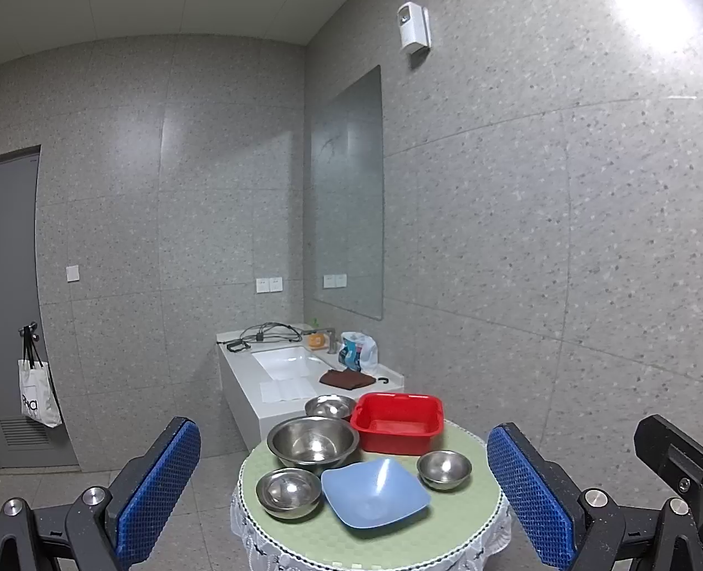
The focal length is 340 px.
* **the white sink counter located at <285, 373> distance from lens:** 1.5 m
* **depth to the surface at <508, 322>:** 0.8 m
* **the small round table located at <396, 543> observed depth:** 0.5 m
